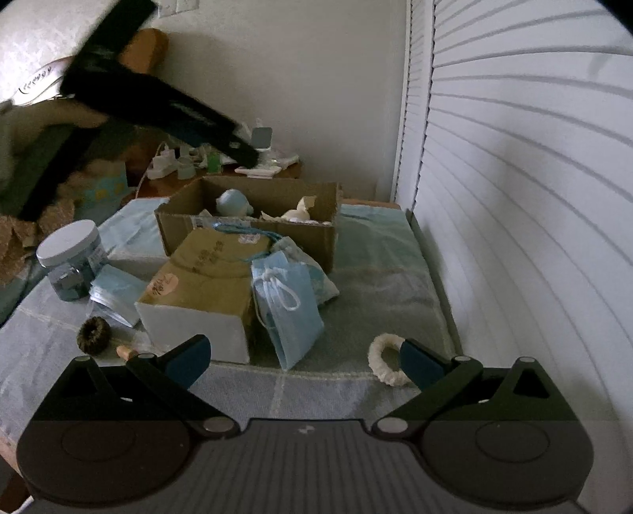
Operator: From this vantage point, how far off is the cream scrunchie near (386, 360)?
Robot: Approximately 23.3 cm
Operator: From this vantage point, how far off is the cardboard box near (296, 240)?
Robot: Approximately 31.5 cm
Operator: From this vantage point, how far off is the white-lidded jar near (71, 257)?
Robot: Approximately 27.3 cm
Operator: From this vantage point, how far off is pixel (493, 206)?
Robot: Approximately 21.6 cm
Operator: From this vantage point, how far off is pixel (70, 288)?
Robot: Approximately 28.9 cm
Operator: From this vantage point, how far off is pixel (385, 82)?
Robot: Approximately 80.2 cm
Operator: Which one is more in the foreground, the dark scrunchie near (94, 334) or pixel (313, 162)?
Robot: The dark scrunchie near (94, 334)
